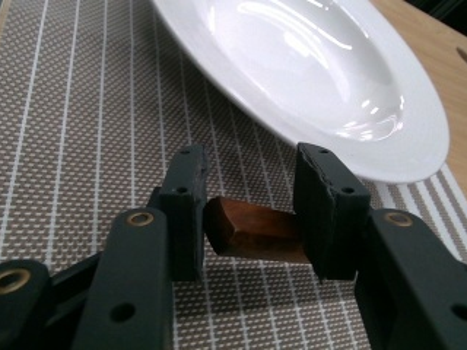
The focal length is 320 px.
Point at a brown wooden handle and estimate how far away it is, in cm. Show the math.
Location: (253, 228)
Edges: (253, 259), (259, 207)
Size in the image = sqrt((259 - 253)^2 + (259 - 207)^2) = 52 px
Real size: about 1.6 cm
Distance = focal length * real size / size in the image = 320 * 1.6 / 52 = 9.8 cm
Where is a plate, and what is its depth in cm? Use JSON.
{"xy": [301, 66], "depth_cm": 21.2}
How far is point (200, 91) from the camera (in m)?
0.163
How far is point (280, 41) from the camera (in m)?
0.214
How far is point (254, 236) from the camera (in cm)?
9.1
